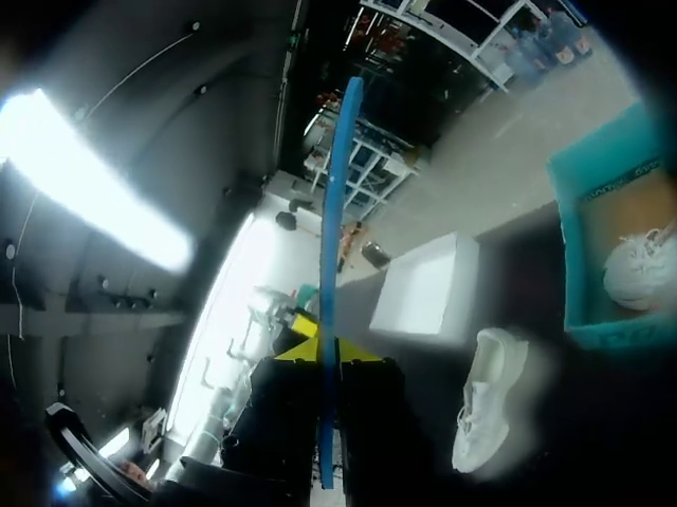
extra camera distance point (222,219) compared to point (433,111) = 1.21 m
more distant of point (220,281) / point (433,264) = point (220,281)
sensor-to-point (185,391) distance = 3.31 m
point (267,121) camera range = 3.61 m
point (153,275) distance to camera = 2.97 m
